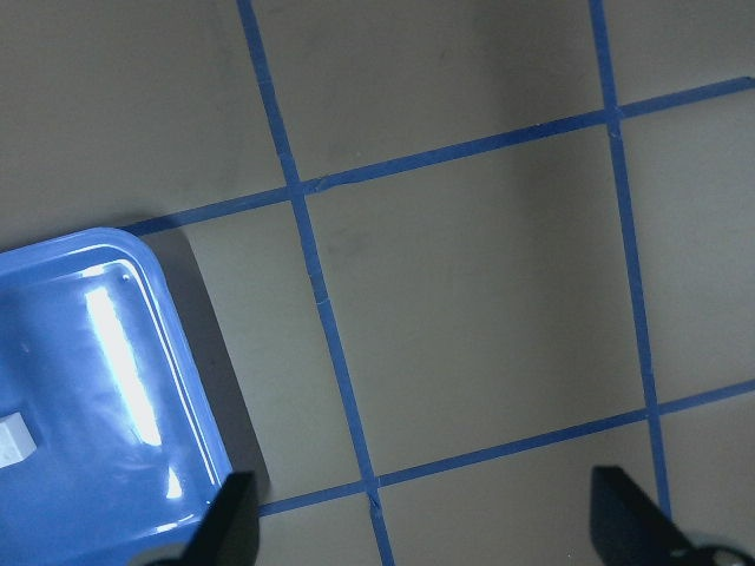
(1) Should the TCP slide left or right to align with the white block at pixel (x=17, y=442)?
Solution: Left, as far as I can tell.
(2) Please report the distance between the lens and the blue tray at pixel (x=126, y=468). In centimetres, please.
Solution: The camera is 42.4 cm from the blue tray at pixel (x=126, y=468).
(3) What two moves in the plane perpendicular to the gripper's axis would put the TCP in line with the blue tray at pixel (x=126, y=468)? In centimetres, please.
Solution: The in-plane displacement from the gripper axis to the blue tray at pixel (x=126, y=468) amounts to 20.9 cm to the left and 11.5 cm down.
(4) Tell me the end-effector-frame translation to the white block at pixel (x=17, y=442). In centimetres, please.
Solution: Measured from the fingertips in the end effector's frame, the white block at pixel (x=17, y=442) lies 27.5 cm to the left, 8.4 cm down and 22.6 cm forward.
